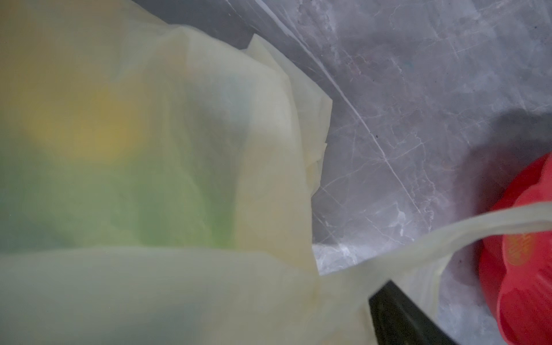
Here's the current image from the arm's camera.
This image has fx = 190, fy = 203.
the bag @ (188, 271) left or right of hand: Left.
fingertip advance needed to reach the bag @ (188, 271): 5 centimeters.
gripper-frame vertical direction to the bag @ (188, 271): Down.
